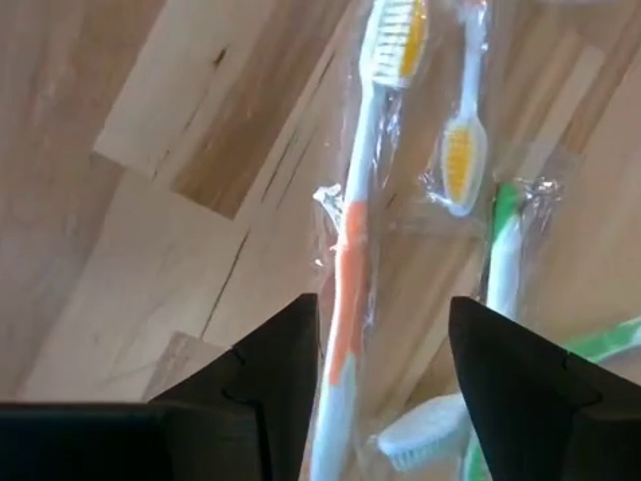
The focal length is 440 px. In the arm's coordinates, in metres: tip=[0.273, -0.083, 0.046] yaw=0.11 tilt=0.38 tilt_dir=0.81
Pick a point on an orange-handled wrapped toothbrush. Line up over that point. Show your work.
Orange-handled wrapped toothbrush: pixel (347, 269)
Going straight down, the gripper lands at: (344, 291)
Offset right in the picture ≈ 0.002 m
Offset up in the picture ≈ 0.008 m
Picture right, in the arm's axes = (cos(yaw), sin(yaw)) = (cos(0.11), sin(0.11)) = (0.994, 0.110)
Picture up, in the arm's axes = (-sin(yaw), cos(yaw)) = (-0.110, 0.994)
Move = offset right × picture right + offset up × picture up = 0.002 × (0.994, 0.110) + 0.008 × (-0.110, 0.994) = (0.001, 0.008) m
New position = tip + move = (0.273, -0.083) + (0.001, 0.008) = (0.274, -0.075) m
Length of the move = √(0.001² + 0.008²) = 0.008 m
Lined up before the move (within 0.02 m)? 0.008 < 0.02, so yes
